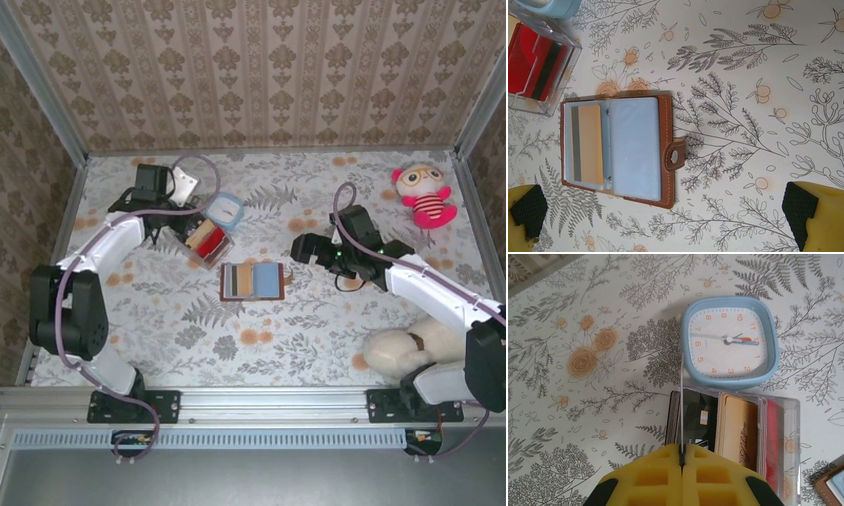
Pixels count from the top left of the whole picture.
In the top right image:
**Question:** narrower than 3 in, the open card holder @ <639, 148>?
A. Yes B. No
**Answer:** B

